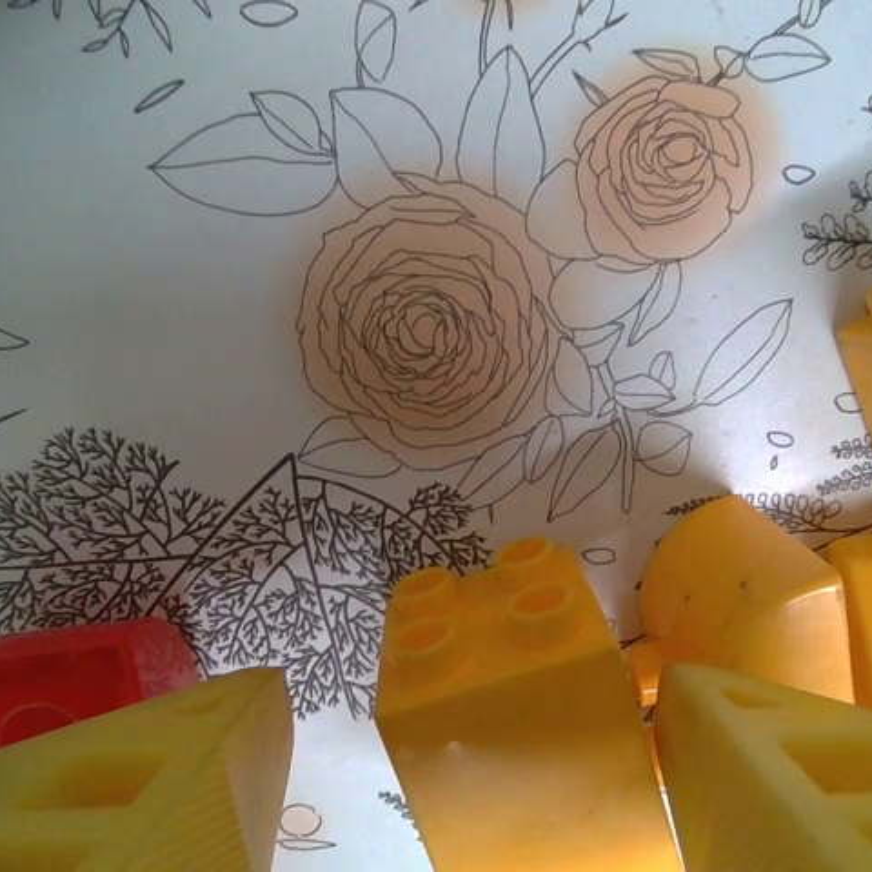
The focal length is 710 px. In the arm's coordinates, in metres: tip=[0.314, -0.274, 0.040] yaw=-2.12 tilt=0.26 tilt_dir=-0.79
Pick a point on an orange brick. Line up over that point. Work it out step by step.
Orange brick: pixel (505, 673)
Going straight down, the gripper lands at: (477, 696)
Error right in the picture ≈ 0.003 m
Error up in the picture ≈ 0.007 m
Picture right, in the arm's axes = (cos(yaw), sin(yaw)) = (cos(-2.12), sin(-2.12)) = (-0.522, -0.853)
Picture up, in the arm's axes = (-sin(yaw), cos(yaw)) = (0.853, -0.522)
Move = error right × picture right + error up × picture up = 0.003 × (-0.522, -0.853) + 0.007 × (0.853, -0.522) = (0.004, -0.006) m
Target = tip + move = (0.314, -0.274) + (0.004, -0.006) = (0.318, -0.280) m
Distance to move = √(0.004² + (-0.006)²) = 0.007 m
Lined up already (within 0.02 m)? 0.007 < 0.02, so yes
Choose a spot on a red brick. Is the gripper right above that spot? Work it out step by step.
Red brick: pixel (33, 676)
Going straight down, the gripper lands at: (477, 696)
Error right in the picture ≈ -0.059 m
Error up in the picture ≈ 0.004 m
Picture right, in the arm's axes = (cos(yaw), sin(yaw)) = (cos(-2.12), sin(-2.12)) = (-0.522, -0.853)
Picture up, in the arm's axes = (-sin(yaw), cos(yaw)) = (0.853, -0.522)
Move = error right × picture right + error up × picture up = -0.059 × (-0.522, -0.853) + 0.004 × (0.853, -0.522) = (0.034, 0.048) m
Target = tip + move = (0.314, -0.274) + (0.034, 0.048) = (0.348, -0.226) m
Distance to move = √(0.034² + 0.048²) = 0.059 m
Lined up (within 0.02 m)? 0.059 ≥ 0.02, so no
